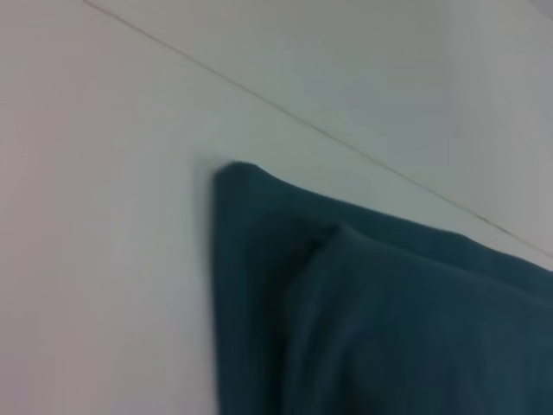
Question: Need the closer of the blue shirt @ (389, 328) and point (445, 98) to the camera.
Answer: The blue shirt @ (389, 328) is closer to the camera.

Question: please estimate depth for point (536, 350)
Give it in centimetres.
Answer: It's 32.2 centimeters away.

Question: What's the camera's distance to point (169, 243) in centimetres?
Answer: That's 21.5 centimeters.

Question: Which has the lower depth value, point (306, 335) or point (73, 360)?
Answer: The closer one is point (73, 360).

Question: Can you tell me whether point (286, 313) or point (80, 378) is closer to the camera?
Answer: Pretty sure it's point (80, 378).

